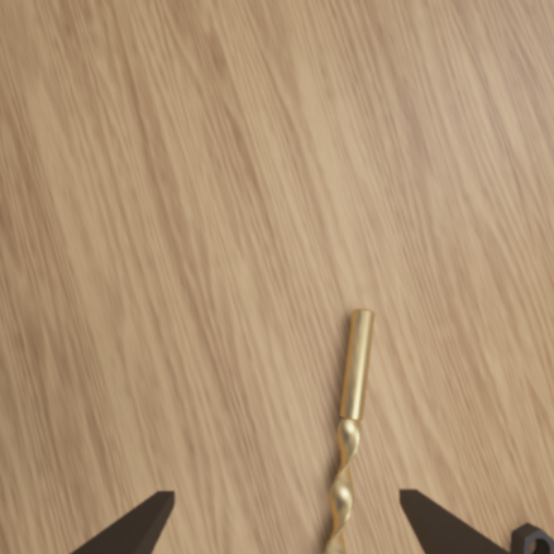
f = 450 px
How do the spot at pixel (277, 324) and the spot at pixel (490, 215) compare, which is closer to the camera?
Answer: the spot at pixel (277, 324)
Who is nearer to the camera, the spot at pixel (472, 101) or the nut near (540, 550)?
Answer: the nut near (540, 550)
What distance separates the spot at pixel (67, 506) from the camera, in centimeters?
Answer: ~19.5 cm
Estimate the camera's range to the spot at pixel (318, 213). Report lengths in centimeters.
Answer: ~24.6 cm
Let me know the depth of the spot at pixel (206, 480). Report lengths in centimeters.
Answer: ~20.9 cm
